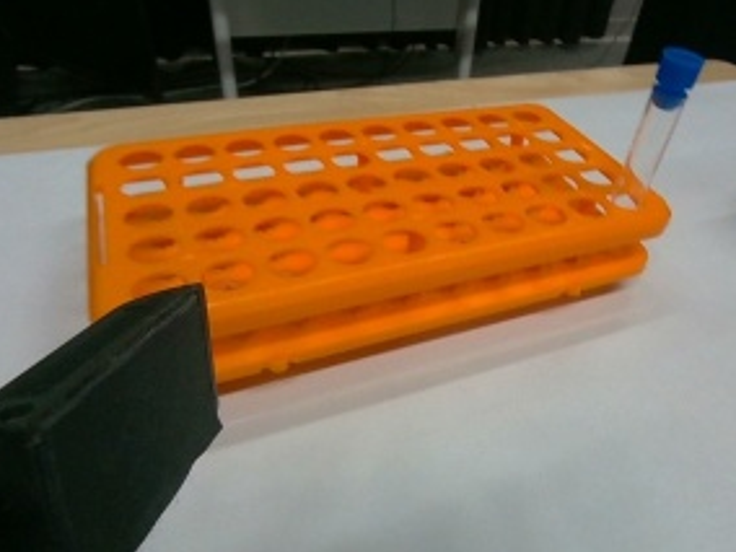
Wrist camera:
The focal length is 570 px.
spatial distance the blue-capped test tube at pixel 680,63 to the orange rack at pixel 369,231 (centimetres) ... 13.7
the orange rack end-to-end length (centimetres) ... 24.0
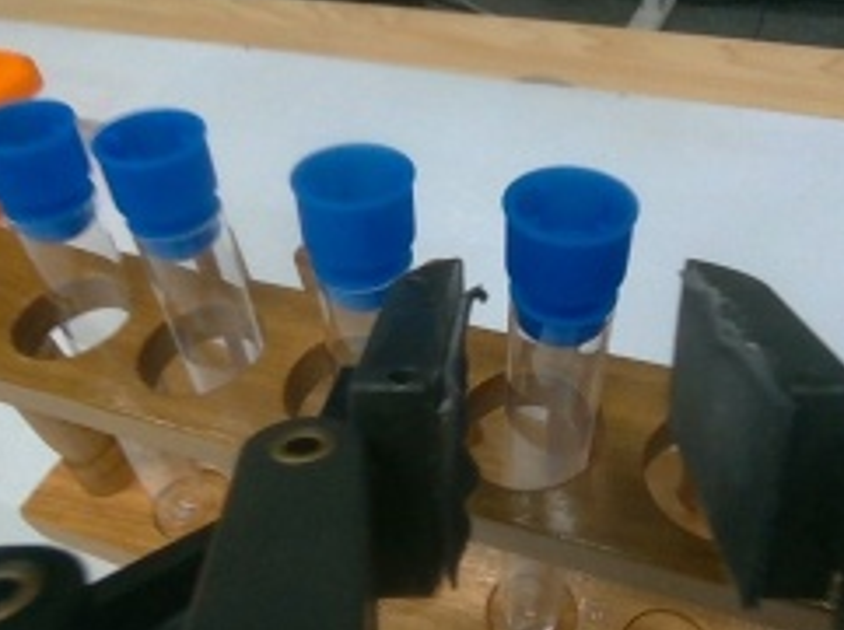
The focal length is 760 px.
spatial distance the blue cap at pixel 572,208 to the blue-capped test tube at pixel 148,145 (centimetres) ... 6.5
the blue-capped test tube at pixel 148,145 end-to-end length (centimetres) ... 4.4
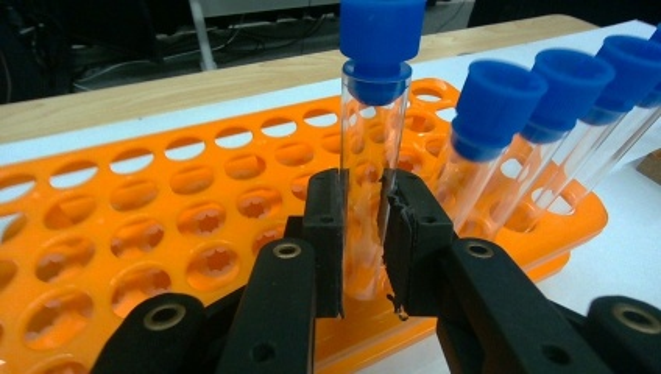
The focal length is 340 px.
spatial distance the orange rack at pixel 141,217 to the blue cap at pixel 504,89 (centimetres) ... 12.5
